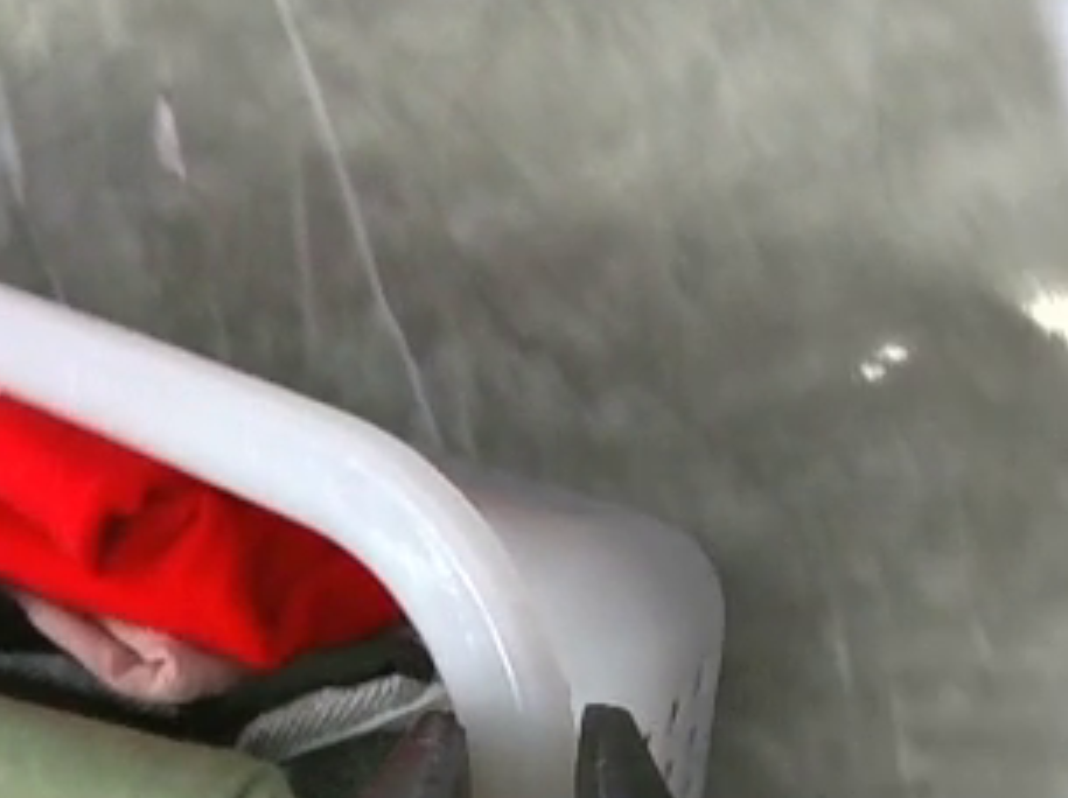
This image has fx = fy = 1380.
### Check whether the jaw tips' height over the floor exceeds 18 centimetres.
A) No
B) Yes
A) No

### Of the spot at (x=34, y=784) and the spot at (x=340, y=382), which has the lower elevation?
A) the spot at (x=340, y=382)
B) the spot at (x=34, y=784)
A) the spot at (x=340, y=382)

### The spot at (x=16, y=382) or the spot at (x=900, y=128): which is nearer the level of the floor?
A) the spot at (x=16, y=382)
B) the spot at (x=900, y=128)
B) the spot at (x=900, y=128)

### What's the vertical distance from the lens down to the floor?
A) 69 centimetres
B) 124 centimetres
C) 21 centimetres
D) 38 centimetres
C) 21 centimetres

